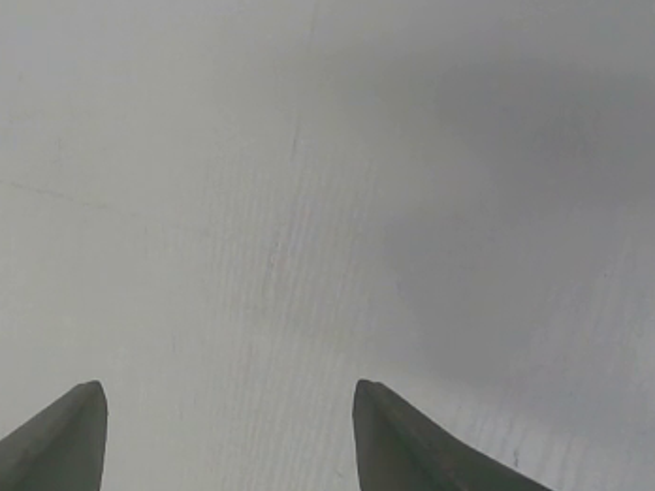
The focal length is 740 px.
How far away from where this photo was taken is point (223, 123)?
289mm

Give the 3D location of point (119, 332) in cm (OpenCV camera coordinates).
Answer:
(-9.1, 3.7, 31.5)

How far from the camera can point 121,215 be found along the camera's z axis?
0.31 m

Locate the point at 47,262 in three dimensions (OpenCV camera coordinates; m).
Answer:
(-0.128, 0.007, 0.328)

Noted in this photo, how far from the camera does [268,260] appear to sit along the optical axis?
0.935 ft

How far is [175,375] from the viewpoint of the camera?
1.001ft

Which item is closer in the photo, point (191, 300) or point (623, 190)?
point (623, 190)

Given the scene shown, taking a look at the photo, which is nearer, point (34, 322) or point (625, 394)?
point (625, 394)

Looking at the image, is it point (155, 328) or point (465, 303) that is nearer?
point (465, 303)

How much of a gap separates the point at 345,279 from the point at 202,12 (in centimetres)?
11.8

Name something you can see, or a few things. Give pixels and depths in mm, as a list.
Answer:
- table (379,110): 266 mm

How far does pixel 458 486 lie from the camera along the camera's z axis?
9.5cm

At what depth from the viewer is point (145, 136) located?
0.994 feet

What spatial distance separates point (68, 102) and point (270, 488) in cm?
18.7

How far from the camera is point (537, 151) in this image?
0.25m

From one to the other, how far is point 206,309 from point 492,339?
0.370 feet

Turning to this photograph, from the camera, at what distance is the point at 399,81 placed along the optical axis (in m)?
0.26

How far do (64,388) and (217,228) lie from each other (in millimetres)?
114
